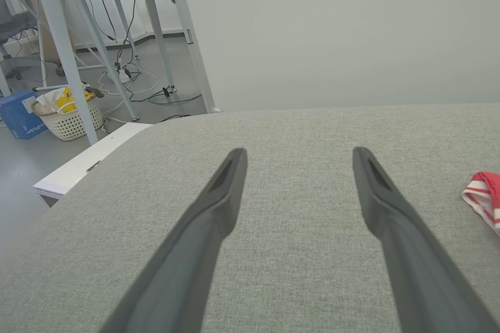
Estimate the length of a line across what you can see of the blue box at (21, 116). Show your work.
Physical span: about 23.5 cm
Opposite edges: (12, 94), (30, 137)
Apparent span = sqrt((30 - 12)^2 + (137 - 94)^2) = 47 px
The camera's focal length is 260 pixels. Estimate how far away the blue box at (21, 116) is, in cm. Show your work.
Depth = focal length * physical span / apparent span = 260 * 23.5 / 47 = 130.0 cm
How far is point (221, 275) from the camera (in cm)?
20.8
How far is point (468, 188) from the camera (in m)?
0.237
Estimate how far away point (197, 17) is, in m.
0.621
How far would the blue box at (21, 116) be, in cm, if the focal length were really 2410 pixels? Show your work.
Depth = focal length * physical span / apparent span = 2410 * 23.5 / 47 = 1205.0 cm
